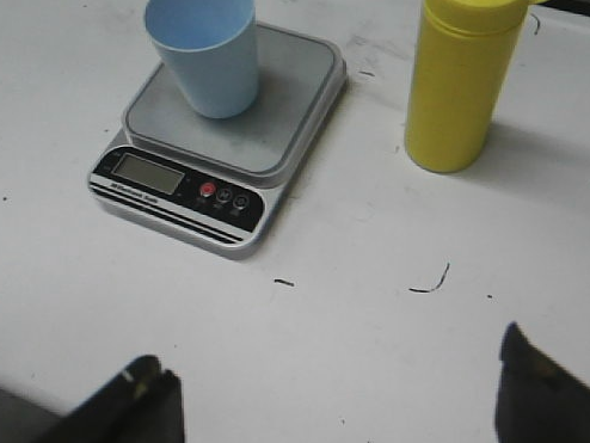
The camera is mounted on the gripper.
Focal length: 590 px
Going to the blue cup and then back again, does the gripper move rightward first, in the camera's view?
no
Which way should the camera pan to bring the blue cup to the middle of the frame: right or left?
left
